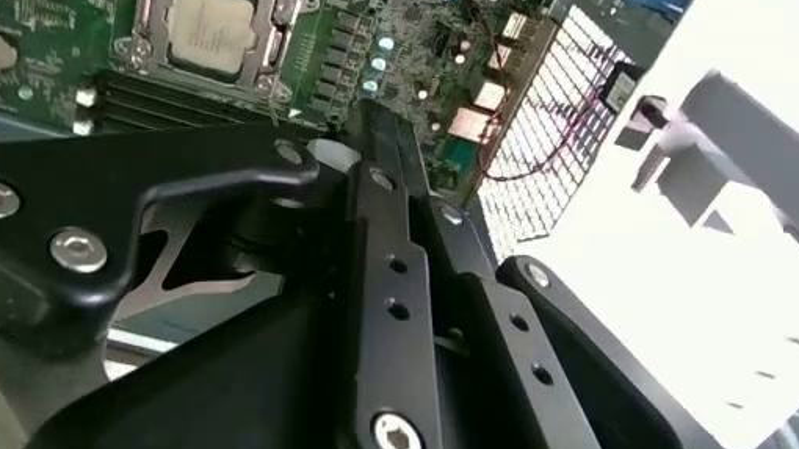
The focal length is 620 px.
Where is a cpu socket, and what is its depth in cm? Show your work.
Position in the image: (215, 17)
Opposite edges: (136, 4), (292, 30)
Size in the image = sqrt((292 - 136)**2 + (30 - 4)**2) = 158 px
Physical size ~ 8.4 cm
Depth = focal length * physical size / size in the image = 620 * 8.4 / 158 = 33.0 cm
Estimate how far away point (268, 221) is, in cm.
10.9
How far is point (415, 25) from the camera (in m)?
0.335
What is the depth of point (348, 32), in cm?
33.5
